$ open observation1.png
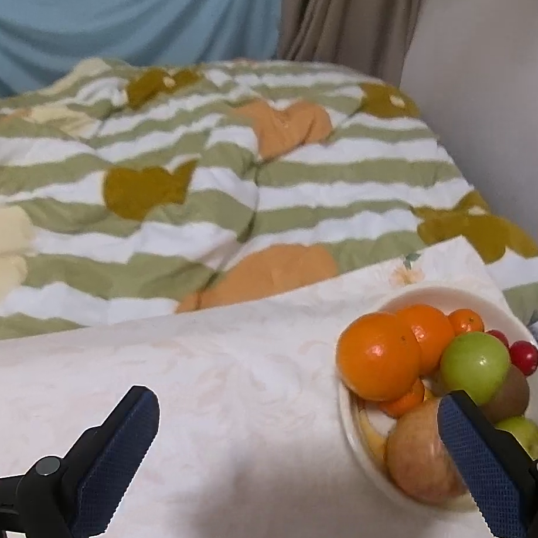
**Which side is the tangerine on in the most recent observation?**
right

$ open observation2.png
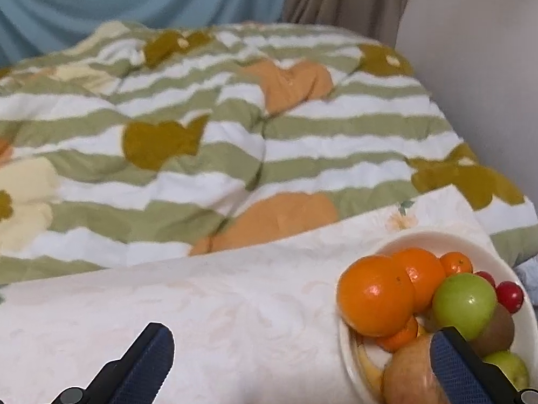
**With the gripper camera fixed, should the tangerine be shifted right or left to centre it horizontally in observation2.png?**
left

